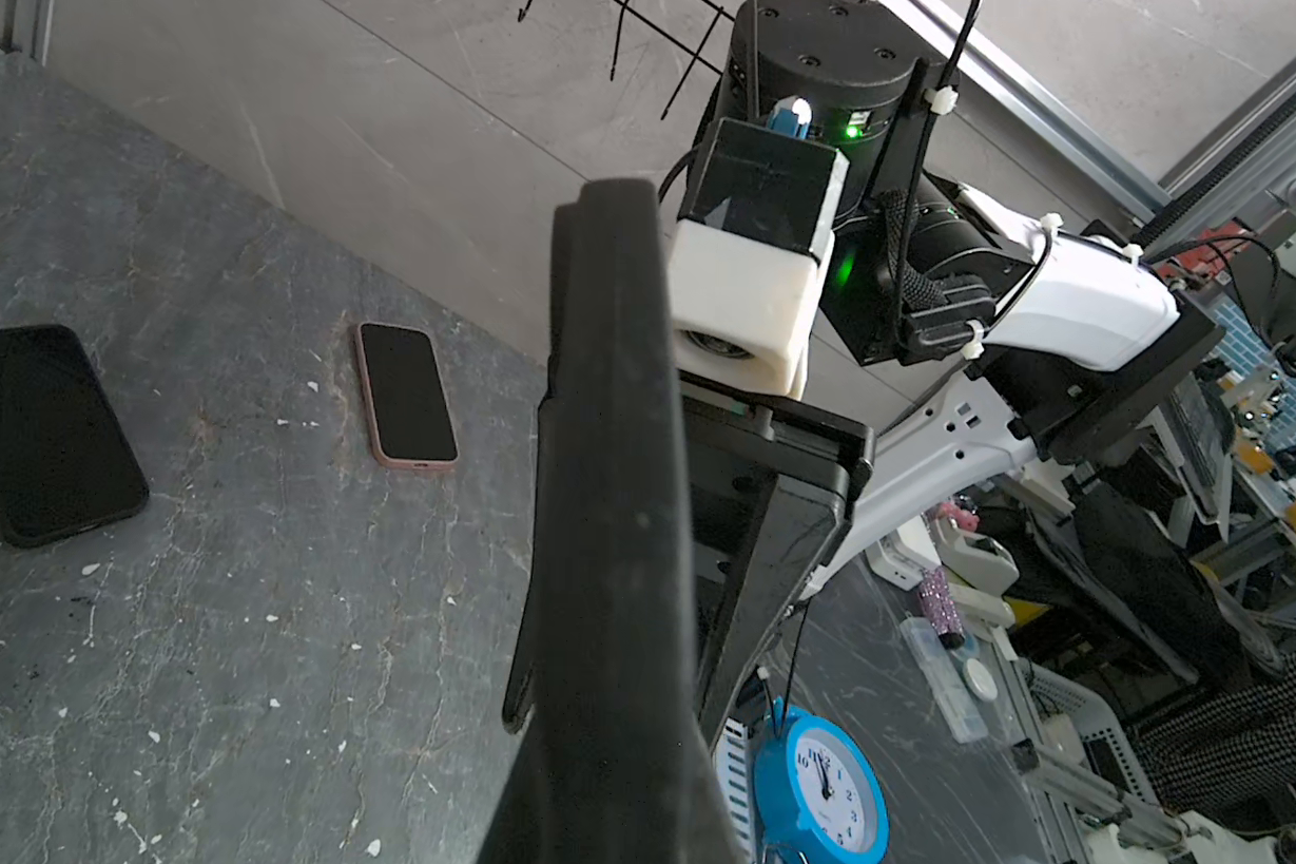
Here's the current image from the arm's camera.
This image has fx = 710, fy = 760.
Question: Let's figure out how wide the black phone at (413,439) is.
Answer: ~3 in.

